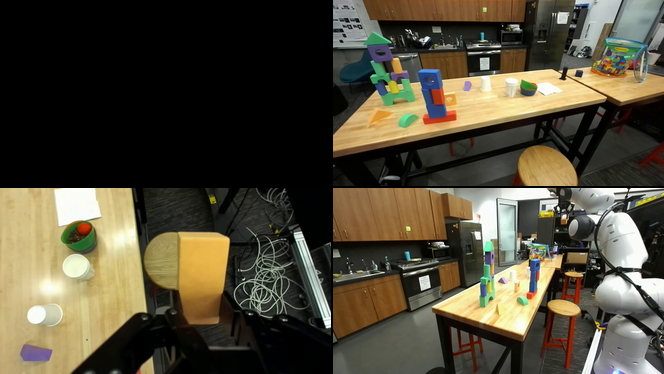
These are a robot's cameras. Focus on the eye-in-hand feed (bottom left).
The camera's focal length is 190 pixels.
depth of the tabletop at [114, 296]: 28.1 inches.
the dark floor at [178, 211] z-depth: 80.1 inches.
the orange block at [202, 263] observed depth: 6.1 inches.
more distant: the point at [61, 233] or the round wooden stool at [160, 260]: The round wooden stool at [160, 260].
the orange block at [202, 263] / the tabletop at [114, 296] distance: 23.9 inches.
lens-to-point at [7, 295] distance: 28.1 inches.
